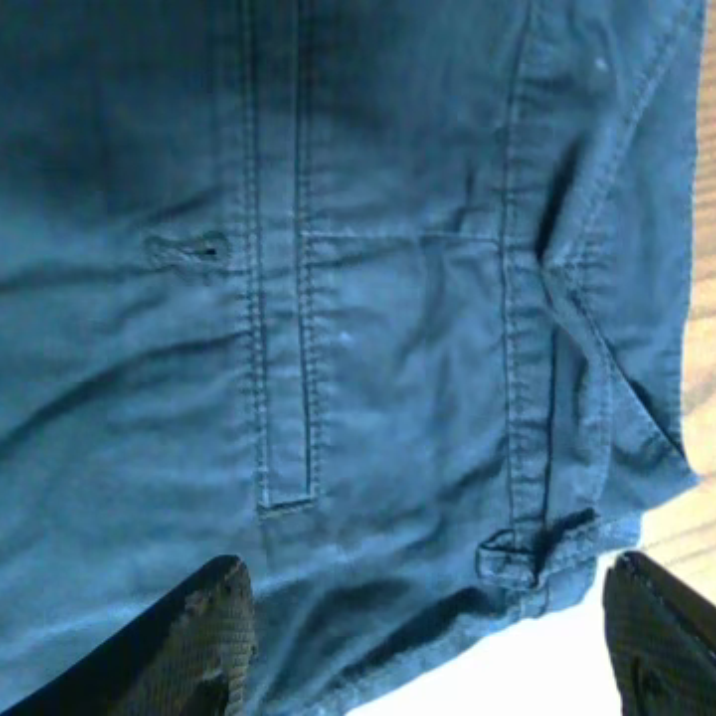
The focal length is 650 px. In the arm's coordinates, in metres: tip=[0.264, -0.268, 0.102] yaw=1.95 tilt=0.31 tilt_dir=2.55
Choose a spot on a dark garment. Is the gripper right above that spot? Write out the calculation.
Dark garment: at (241, 255)
Where the gripper would land: (338, 374)
Offset right in the image ≈ -0.025 m
Offset up in the image ≈ 0.036 m
Image right, in the arm's axes = (cos(yaw), sin(yaw)) = (cos(1.95), sin(1.95)) = (-0.370, 0.929)
Image up, in the arm's axes = (-sin(yaw), cos(yaw)) = (-0.929, -0.370)
Move = offset right × image right + offset up × image up = -0.025 × (-0.370, 0.929) + 0.036 × (-0.929, -0.370) = (-0.024, -0.037) m
Goal = tip + move = (0.264, -0.268) + (-0.024, -0.037) = (0.240, -0.305) m
Distance to move = √((-0.024)² + (-0.037)²) = 0.044 m
Lined up (within 0.02 m)? 0.044 ≥ 0.02, so no
